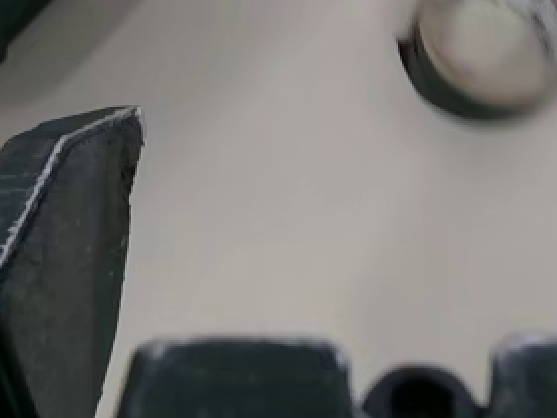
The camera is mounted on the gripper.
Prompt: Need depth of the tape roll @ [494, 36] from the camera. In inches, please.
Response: The tape roll @ [494, 36] sits about 9.6 inches away.

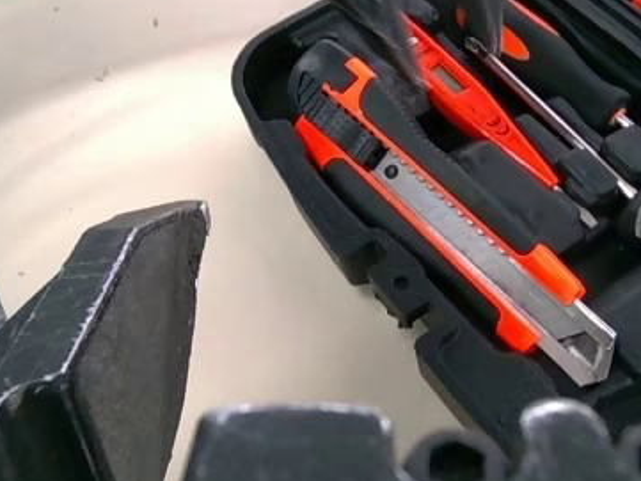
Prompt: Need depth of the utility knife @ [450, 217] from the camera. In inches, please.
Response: The utility knife @ [450, 217] sits about 9.1 inches away.

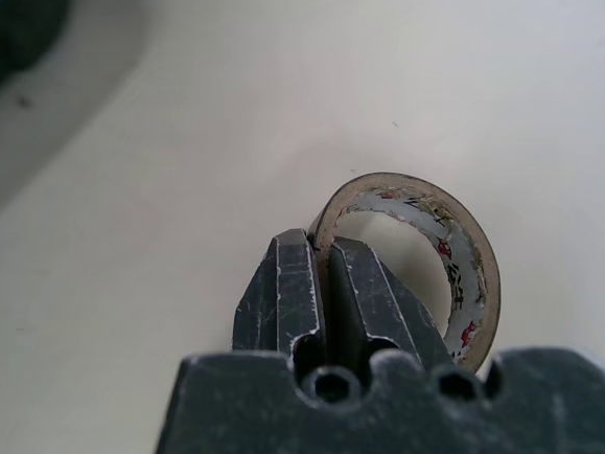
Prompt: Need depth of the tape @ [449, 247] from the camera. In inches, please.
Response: The tape @ [449, 247] sits about 4.7 inches away.

